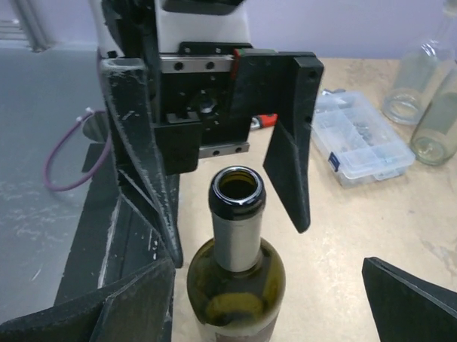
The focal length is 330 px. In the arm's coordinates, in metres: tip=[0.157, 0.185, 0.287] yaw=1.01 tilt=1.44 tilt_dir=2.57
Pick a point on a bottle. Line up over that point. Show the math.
Bottle: pixel (235, 270)
Spot straight below the gripper: (255, 338)
Gap right in the picture ≈ -0.015 m
Gap up in the picture ≈ 0.026 m
Picture right, in the arm's axes = (cos(yaw), sin(yaw)) = (cos(1.01), sin(1.01)) = (0.532, 0.847)
Picture up, in the arm's axes = (-sin(yaw), cos(yaw)) = (-0.847, 0.532)
Move = gap right · picture right + gap up · picture up = -0.015 · (0.532, 0.847) + 0.026 · (-0.847, 0.532) = (-0.030, 0.001) m
Goal = tip + move = (0.157, 0.185) + (-0.030, 0.001) = (0.127, 0.186) m
Length of the move = √((-0.030)² + 0.001²) = 0.030 m
Lined up before moving (within 0.02 m)? 0.030 ≥ 0.02, so no
